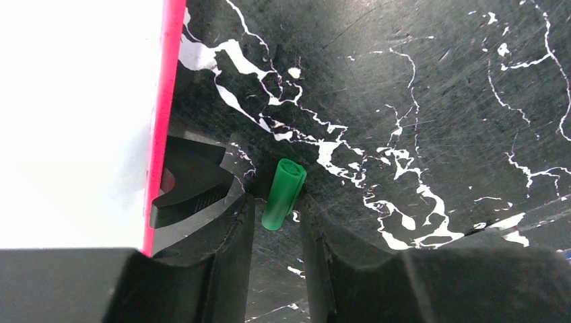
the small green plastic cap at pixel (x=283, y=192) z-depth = 13.0 cm
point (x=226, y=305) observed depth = 7.0 cm
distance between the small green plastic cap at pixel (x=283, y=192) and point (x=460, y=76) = 8.3 cm
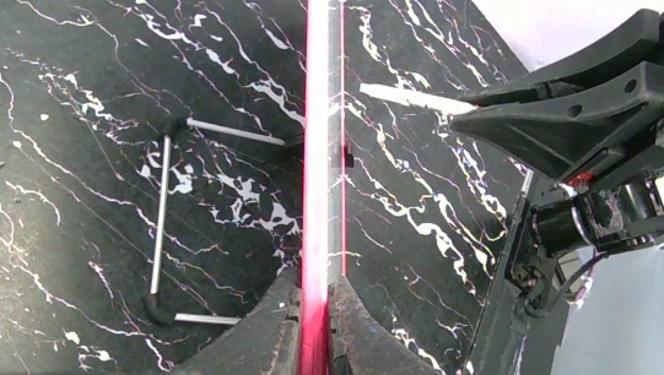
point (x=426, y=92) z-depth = 61.7 cm
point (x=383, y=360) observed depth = 8.0 cm
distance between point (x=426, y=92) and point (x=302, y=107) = 19.1 cm
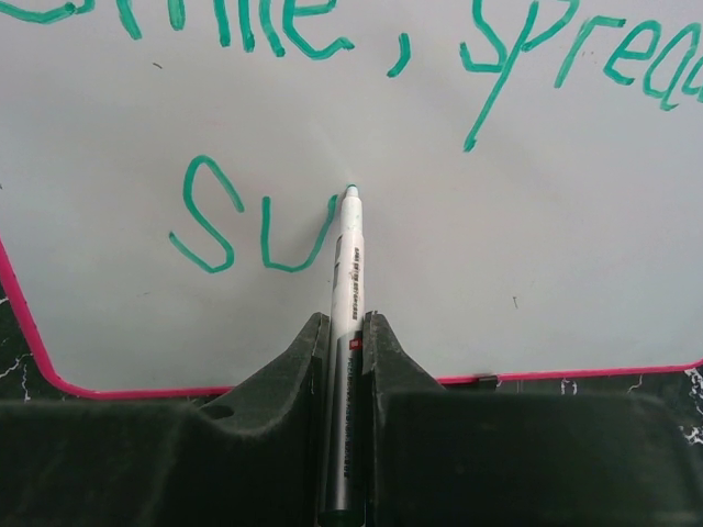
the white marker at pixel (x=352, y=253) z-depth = 16.1 cm
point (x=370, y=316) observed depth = 13.9 cm
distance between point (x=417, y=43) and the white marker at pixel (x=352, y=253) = 7.3 cm
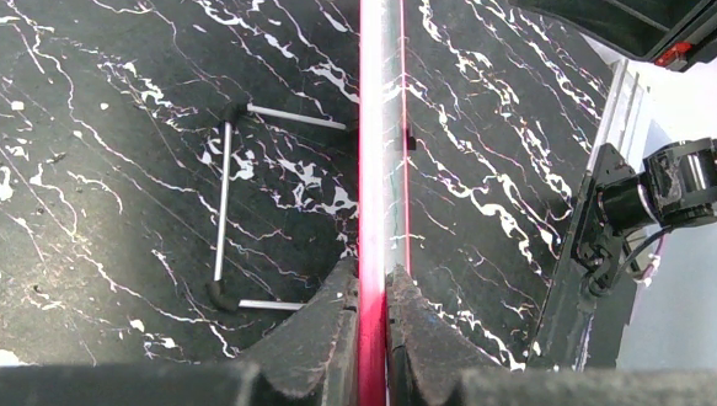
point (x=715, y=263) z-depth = 77.4 cm
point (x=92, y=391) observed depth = 3.2 cm
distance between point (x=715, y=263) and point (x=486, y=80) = 49.1 cm
